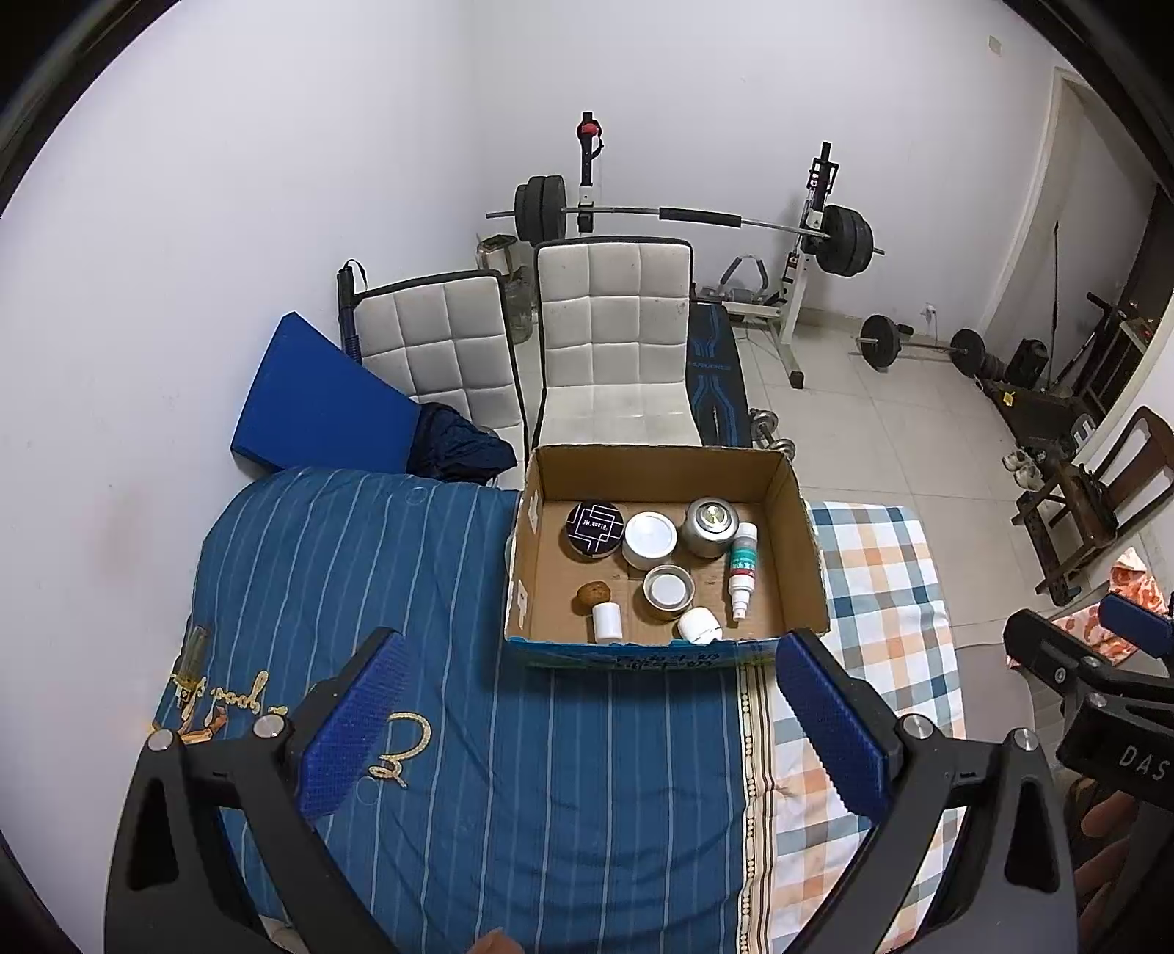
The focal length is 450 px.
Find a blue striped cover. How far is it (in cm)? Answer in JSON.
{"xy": [569, 809], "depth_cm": 39.8}
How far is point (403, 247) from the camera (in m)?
1.084
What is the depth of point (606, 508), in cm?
57.9
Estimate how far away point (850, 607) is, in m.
0.520
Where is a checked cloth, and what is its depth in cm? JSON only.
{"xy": [890, 627], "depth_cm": 49.6}
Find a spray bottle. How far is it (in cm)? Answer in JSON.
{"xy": [743, 551], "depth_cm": 54.0}
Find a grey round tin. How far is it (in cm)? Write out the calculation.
Location: (711, 521)
Opposite edges: (699, 556), (719, 498)
Size in pixels = √((719 − 699)² + (556 − 498)²) = 61 px
Actual size ≈ 7.7 cm
Depth = focal length × actual size / size in pixels = 450 × 7.7 / 61 = 56.8 cm
